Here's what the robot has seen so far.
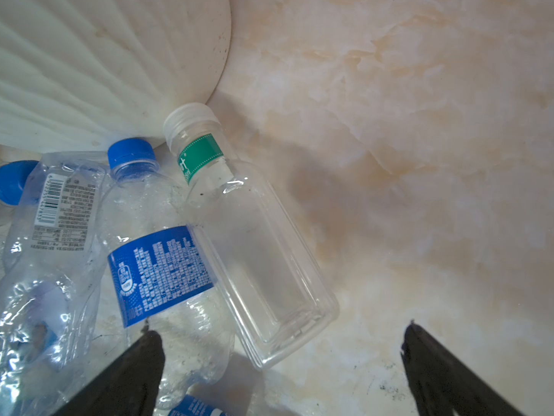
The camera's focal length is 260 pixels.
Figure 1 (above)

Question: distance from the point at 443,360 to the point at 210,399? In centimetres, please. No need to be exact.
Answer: About 18 cm.

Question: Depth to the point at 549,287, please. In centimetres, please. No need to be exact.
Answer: About 18 cm.

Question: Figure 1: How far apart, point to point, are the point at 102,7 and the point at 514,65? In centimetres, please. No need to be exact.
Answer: About 28 cm.

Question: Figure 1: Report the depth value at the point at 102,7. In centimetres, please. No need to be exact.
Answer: About 10 cm.

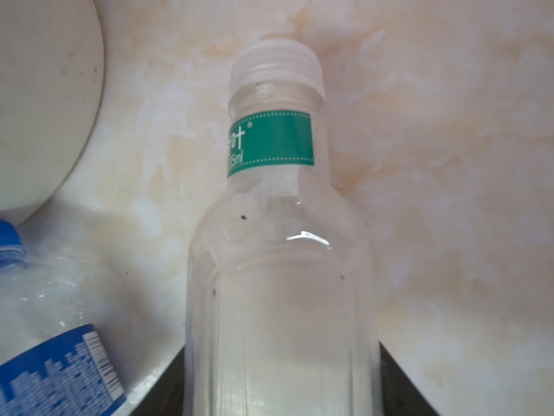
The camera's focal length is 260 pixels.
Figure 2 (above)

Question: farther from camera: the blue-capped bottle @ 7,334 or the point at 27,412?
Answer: The blue-capped bottle @ 7,334.

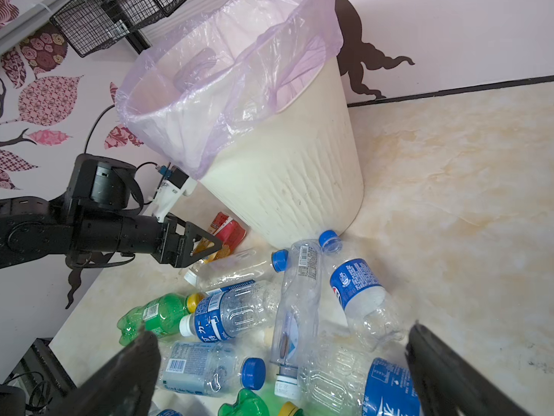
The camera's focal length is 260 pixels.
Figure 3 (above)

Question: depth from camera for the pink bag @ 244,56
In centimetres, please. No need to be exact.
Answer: About 20 cm.

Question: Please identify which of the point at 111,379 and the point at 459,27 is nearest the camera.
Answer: The point at 111,379.

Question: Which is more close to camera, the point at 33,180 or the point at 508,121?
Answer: The point at 508,121.

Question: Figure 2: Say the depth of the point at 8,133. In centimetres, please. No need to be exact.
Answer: About 12 cm.

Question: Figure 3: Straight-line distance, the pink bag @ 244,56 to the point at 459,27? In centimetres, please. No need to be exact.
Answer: About 46 cm.

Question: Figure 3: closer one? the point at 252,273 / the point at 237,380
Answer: The point at 237,380.

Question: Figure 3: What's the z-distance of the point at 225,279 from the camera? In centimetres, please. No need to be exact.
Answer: About 43 cm.

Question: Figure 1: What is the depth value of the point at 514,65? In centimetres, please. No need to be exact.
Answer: About 20 cm.

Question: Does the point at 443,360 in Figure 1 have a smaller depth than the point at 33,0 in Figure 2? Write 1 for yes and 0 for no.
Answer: 1

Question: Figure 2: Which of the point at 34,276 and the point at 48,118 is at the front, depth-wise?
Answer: The point at 48,118.

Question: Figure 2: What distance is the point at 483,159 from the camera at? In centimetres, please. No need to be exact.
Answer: About 15 cm.

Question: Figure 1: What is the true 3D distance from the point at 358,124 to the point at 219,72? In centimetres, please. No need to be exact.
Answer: About 12 cm.

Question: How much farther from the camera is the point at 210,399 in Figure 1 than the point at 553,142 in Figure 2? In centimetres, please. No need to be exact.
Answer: 5 cm.

